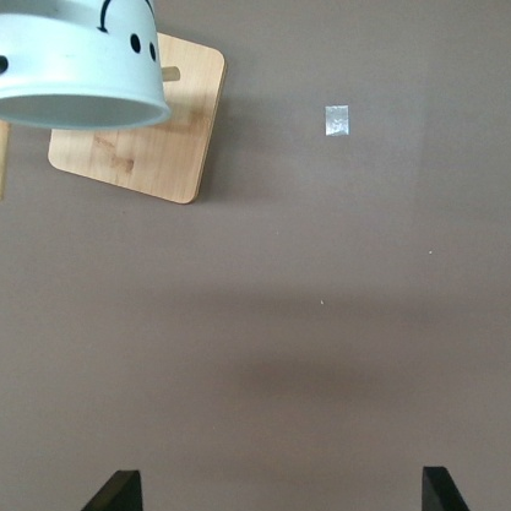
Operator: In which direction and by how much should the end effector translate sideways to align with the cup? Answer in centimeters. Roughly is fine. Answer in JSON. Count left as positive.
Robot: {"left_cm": 11}
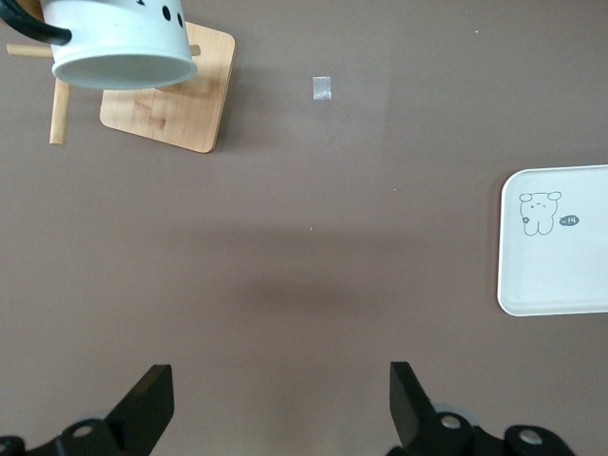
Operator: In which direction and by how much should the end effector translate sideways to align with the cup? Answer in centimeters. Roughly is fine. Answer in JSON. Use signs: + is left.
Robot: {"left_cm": 11}
